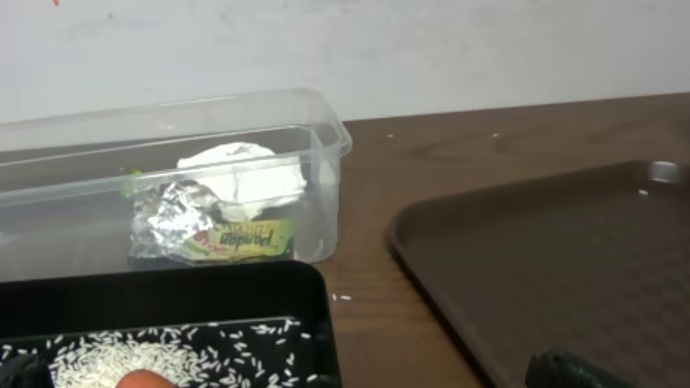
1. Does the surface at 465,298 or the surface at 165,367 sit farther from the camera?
surface at 465,298
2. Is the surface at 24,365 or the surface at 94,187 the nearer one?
surface at 24,365
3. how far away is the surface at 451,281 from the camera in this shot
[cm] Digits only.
36.8
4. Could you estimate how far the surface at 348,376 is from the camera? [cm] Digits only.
29.5
